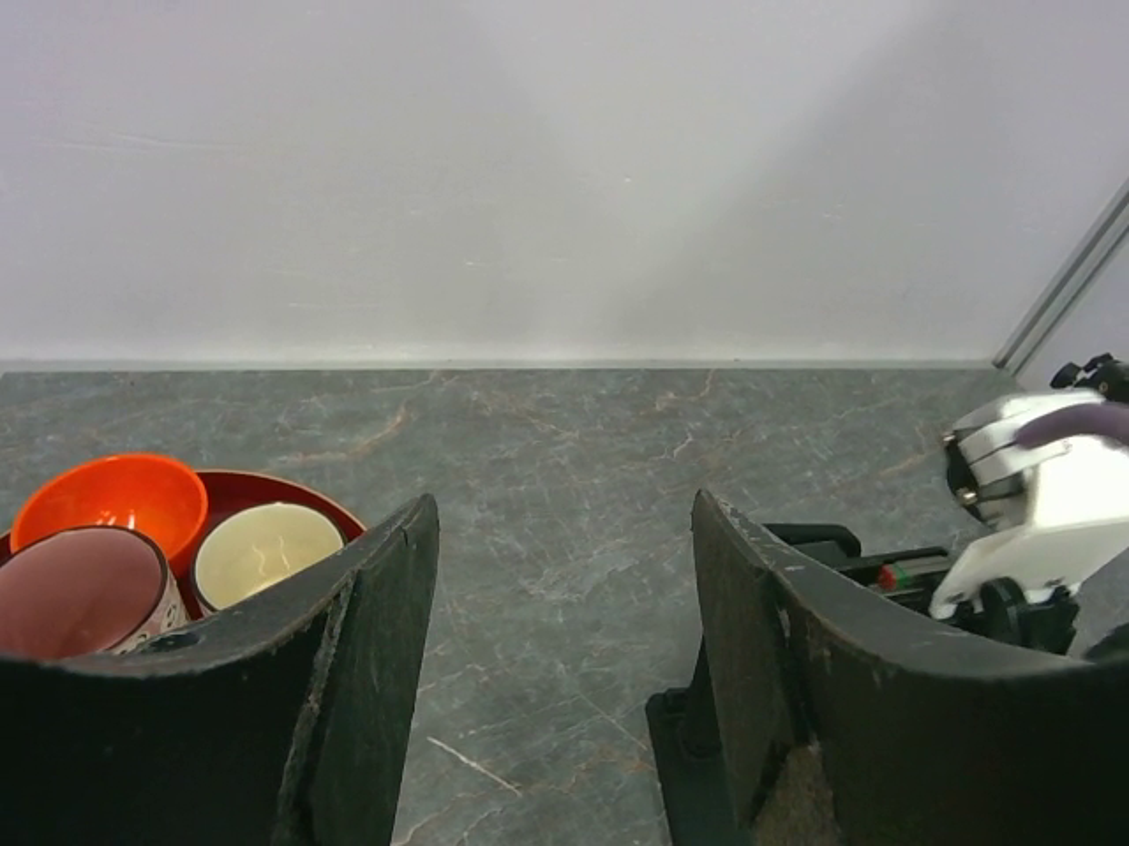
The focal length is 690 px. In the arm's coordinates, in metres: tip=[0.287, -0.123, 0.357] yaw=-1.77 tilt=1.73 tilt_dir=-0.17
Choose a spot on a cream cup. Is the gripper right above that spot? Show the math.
Cream cup: at (265, 550)
Where the gripper would land: below the picture
Error right in the picture ~ -0.147 m
Error up in the picture ~ 0.166 m
Picture right, in the arm's axes = (cos(yaw), sin(yaw)) = (cos(-1.77), sin(-1.77)) = (-0.198, -0.980)
Picture up, in the arm's axes = (-sin(yaw), cos(yaw)) = (0.980, -0.198)
Move = error right * picture right + error up * picture up = -0.147 * (-0.198, -0.980) + 0.166 * (0.980, -0.198) = (0.192, 0.111) m
Target = tip + move = (0.287, -0.123) + (0.192, 0.111) = (0.479, -0.012) m
Length of the move = sqrt(0.192**2 + 0.111**2) = 0.222 m
Lined up (within 0.02 m)? 0.222 >= 0.02, so no
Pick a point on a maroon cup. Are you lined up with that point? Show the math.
Maroon cup: at (80, 593)
Where the gripper would land: below the picture
Error right in the picture ~ -0.217 m
Error up in the picture ~ 0.107 m
Picture right, in the arm's axes = (cos(yaw), sin(yaw)) = (cos(-1.77), sin(-1.77)) = (-0.198, -0.980)
Picture up, in the arm's axes = (-sin(yaw), cos(yaw)) = (0.980, -0.198)
Move = error right * picture right + error up * picture up = -0.217 * (-0.198, -0.980) + 0.107 * (0.980, -0.198) = (0.148, 0.191) m
Target = tip + move = (0.287, -0.123) + (0.148, 0.191) = (0.435, 0.068) m
Length of the move = sqrt(0.148**2 + 0.191**2) = 0.242 m
Lined up (within 0.02 m)? 0.242 >= 0.02, so no
